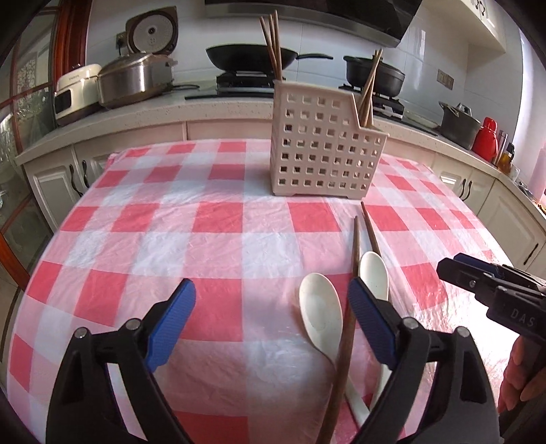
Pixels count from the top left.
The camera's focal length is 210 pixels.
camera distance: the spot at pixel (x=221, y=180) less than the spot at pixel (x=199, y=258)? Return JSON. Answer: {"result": false}
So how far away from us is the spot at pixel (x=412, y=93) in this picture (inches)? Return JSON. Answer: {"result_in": 34.0}
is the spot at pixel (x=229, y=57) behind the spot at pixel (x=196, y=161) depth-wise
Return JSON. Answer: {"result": true}
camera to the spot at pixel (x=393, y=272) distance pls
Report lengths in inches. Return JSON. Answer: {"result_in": 7.7}
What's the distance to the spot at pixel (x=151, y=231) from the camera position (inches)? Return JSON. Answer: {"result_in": 8.4}
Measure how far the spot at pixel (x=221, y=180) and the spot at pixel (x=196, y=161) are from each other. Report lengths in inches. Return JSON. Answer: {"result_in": 3.6}
